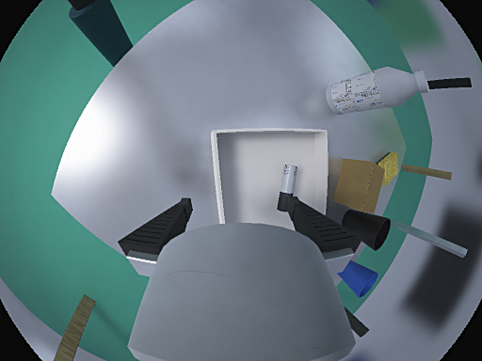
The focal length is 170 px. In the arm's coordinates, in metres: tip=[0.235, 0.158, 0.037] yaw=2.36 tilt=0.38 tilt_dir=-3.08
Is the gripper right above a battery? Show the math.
Battery: pixel (286, 186)
Where the gripper would land: (221, 182)
Error right in the image ≈ 0.092 m
Error up in the image ≈ -0.007 m
Image right, in the arm's axes = (cos(yaw), sin(yaw)) = (cos(2.36), sin(2.36)) = (-0.710, 0.704)
Image up, in the arm's axes = (-sin(yaw), cos(yaw)) = (-0.704, -0.710)
Move = error right · image right + error up · image up = 0.092 · (-0.710, 0.704) + (-0.007) · (-0.704, -0.710) = (-0.060, 0.070) m
Target = tip + move = (0.235, 0.158) + (-0.060, 0.070) = (0.175, 0.228) m
Length of the move = √((-0.060)² + 0.070²) = 0.092 m
Lined up (within 0.02 m)? 0.092 ≥ 0.02, so no
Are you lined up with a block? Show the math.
Block: pixel (359, 184)
Where the gripper would land: (221, 182)
Error right in the image ≈ 0.230 m
Error up in the image ≈ -0.009 m
Image right, in the arm's axes = (cos(yaw), sin(yaw)) = (cos(2.36), sin(2.36)) = (-0.710, 0.704)
Image up, in the arm's axes = (-sin(yaw), cos(yaw)) = (-0.704, -0.710)
Move = error right · image right + error up · image up = 0.230 · (-0.710, 0.704) + (-0.009) · (-0.704, -0.710) = (-0.157, 0.168) m
Target = tip + move = (0.235, 0.158) + (-0.157, 0.168) = (0.078, 0.326) m
Length of the move = √((-0.157)² + 0.168²) = 0.230 m
Lined up (within 0.02 m)? 0.230 ≥ 0.02, so no
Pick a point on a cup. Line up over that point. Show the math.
Cup: pixel (367, 227)
Where the gripper would land: (221, 182)
Error right in the image ≈ 0.260 m
Error up in the image ≈ -0.090 m
Image right, in the arm's axes = (cos(yaw), sin(yaw)) = (cos(2.36), sin(2.36)) = (-0.710, 0.704)
Image up, in the arm's axes = (-sin(yaw), cos(yaw)) = (-0.704, -0.710)
Move = error right · image right + error up · image up = 0.260 · (-0.710, 0.704) + (-0.090) · (-0.704, -0.710) = (-0.121, 0.247) m
Target = tip + move = (0.235, 0.158) + (-0.121, 0.247) = (0.114, 0.405) m
Length of the move = √((-0.121)² + 0.247²) = 0.275 m
Already lined up (within 0.02 m)? 0.275 ≥ 0.02, so no
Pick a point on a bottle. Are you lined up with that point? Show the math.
Bottle: pixel (375, 90)
Where the gripper would land: (221, 182)
Error right in the image ≈ 0.198 m
Error up in the image ≈ 0.140 m
Image right, in the arm's axes = (cos(yaw), sin(yaw)) = (cos(2.36), sin(2.36)) = (-0.710, 0.704)
Image up, in the arm's axes = (-sin(yaw), cos(yaw)) = (-0.704, -0.710)
Move = error right · image right + error up · image up = 0.198 · (-0.710, 0.704) + 0.140 · (-0.704, -0.710) = (-0.239, 0.040) m
Target = tip + move = (0.235, 0.158) + (-0.239, 0.040) = (-0.004, 0.198) m
Length of the move = √((-0.239)² + 0.040²) = 0.242 m
Lined up (within 0.02 m)? 0.242 ≥ 0.02, so no
